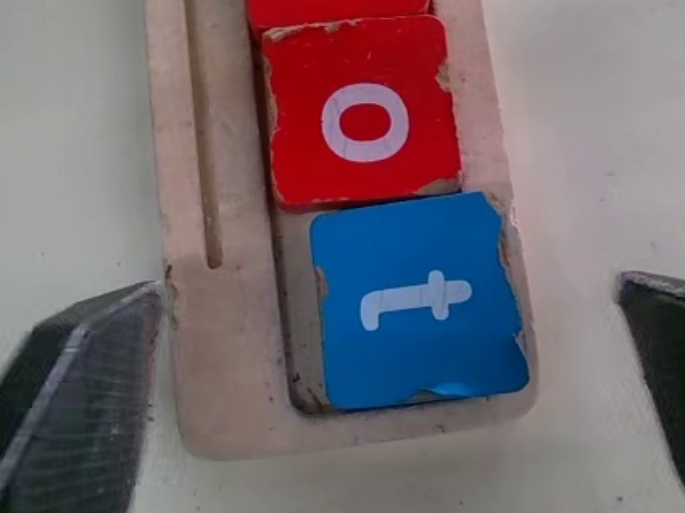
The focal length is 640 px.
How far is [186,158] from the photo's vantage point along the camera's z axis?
10.9 cm

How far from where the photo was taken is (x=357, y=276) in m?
0.100

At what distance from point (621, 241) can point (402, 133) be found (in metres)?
0.043

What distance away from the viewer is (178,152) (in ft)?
0.359

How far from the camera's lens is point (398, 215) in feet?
0.333

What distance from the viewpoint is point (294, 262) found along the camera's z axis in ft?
0.351

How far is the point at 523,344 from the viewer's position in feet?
0.320

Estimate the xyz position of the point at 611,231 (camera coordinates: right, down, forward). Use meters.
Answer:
(0.046, -0.004, 0.110)

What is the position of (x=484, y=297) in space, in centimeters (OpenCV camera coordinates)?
(2.2, 0.6, 9.9)

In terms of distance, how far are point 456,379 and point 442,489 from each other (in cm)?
2.1

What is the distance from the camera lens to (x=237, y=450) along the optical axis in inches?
4.08

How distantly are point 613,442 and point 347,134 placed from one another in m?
0.066

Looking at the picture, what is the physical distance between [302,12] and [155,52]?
0.090 ft

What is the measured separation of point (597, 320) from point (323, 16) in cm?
6.9

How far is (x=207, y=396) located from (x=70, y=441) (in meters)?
0.038

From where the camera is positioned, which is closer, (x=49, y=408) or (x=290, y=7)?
(x=49, y=408)

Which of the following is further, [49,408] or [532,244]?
[532,244]

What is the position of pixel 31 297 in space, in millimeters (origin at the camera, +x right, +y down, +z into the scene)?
(-54, 7, 110)

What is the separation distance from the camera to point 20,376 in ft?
0.216

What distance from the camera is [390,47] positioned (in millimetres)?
106
